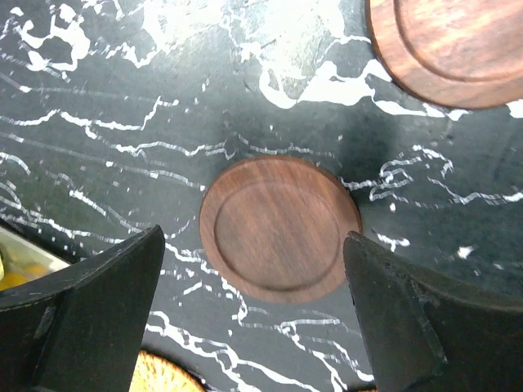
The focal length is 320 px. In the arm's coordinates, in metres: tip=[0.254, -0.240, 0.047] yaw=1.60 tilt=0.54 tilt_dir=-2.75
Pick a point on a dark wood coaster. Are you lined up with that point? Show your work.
Dark wood coaster: at (279, 216)
Where the gripper would land: (261, 217)
Offset right in the picture ≈ 0.010 m
Offset up in the picture ≈ 0.002 m
Picture right, in the arm's axes = (cos(yaw), sin(yaw)) = (cos(1.60), sin(1.60)) = (-0.029, 1.000)
Picture up, in the arm's axes = (-sin(yaw), cos(yaw)) = (-1.000, -0.029)
Move = offset right × picture right + offset up × picture up = 0.010 × (-0.029, 1.000) + 0.002 × (-1.000, -0.029) = (-0.002, 0.010) m
New position = tip + move = (0.254, -0.240) + (-0.002, 0.010) = (0.252, -0.230) m
Length of the move = √((-0.002)² + 0.010²) = 0.010 m
Lined up (within 0.02 m)? 0.010 < 0.02, so yes
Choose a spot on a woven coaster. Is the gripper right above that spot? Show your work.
Woven coaster: at (157, 375)
Where the gripper would land: (261, 217)
Offset right in the picture ≈ -0.082 m
Offset up in the picture ≈ -0.147 m
Picture right, in the arm's axes = (cos(yaw), sin(yaw)) = (cos(1.60), sin(1.60)) = (-0.029, 1.000)
Picture up, in the arm's axes = (-sin(yaw), cos(yaw)) = (-1.000, -0.029)
Move = offset right × picture right + offset up × picture up = -0.082 × (-0.029, 1.000) + (-0.147) × (-1.000, -0.029) = (0.149, -0.078) m
New position = tip + move = (0.254, -0.240) + (0.149, -0.078) = (0.403, -0.318) m
Length of the move = √(0.149² + (-0.078)²) = 0.168 m
Lined up (within 0.02 m)? 0.168 ≥ 0.02, so no
